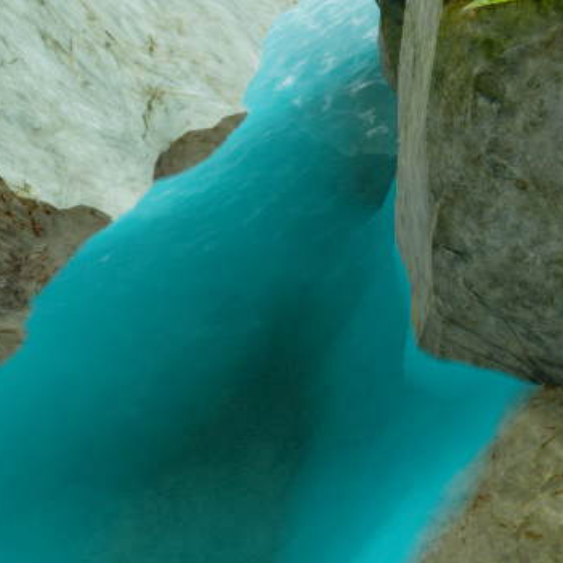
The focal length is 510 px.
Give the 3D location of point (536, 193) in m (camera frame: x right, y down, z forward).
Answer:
(2.63, -0.91, 5.04)

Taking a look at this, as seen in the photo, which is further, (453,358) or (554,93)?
(453,358)

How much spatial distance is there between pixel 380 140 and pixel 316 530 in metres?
19.2

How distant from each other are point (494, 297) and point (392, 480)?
4.52 meters

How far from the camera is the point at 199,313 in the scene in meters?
16.3

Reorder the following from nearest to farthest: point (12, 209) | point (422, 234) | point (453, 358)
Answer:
point (422, 234), point (453, 358), point (12, 209)

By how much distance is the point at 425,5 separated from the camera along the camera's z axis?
6.52m

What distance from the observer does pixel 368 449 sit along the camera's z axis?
10.7 meters

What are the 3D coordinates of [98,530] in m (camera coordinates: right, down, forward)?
(-4.58, 6.32, 13.71)

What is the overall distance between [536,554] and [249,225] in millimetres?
13562

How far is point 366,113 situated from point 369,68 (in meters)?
4.83

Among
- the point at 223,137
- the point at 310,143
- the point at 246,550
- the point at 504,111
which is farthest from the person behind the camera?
the point at 310,143

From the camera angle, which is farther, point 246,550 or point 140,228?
point 140,228

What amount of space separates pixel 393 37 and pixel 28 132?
39.2 ft

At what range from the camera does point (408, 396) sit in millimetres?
10363

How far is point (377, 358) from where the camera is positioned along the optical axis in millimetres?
11745

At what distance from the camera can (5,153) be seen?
16678 millimetres

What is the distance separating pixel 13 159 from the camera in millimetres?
16775

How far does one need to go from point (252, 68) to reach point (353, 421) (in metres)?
17.9

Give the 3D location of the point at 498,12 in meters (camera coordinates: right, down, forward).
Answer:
(1.98, -2.45, 4.45)

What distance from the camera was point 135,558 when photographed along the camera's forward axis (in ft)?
44.1

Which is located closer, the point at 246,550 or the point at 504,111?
the point at 504,111

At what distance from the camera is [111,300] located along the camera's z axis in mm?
15874
